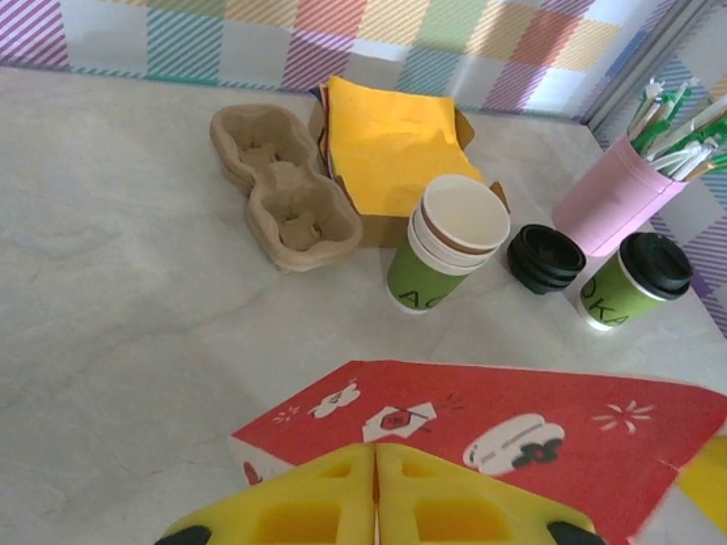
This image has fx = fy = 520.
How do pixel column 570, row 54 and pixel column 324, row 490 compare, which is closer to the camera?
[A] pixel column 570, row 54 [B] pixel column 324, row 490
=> B
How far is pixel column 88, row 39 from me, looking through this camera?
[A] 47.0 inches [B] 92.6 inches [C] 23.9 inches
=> C
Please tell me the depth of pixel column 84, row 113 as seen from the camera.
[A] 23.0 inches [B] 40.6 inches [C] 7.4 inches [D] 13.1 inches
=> A
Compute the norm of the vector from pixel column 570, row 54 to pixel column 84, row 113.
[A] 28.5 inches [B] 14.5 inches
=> A
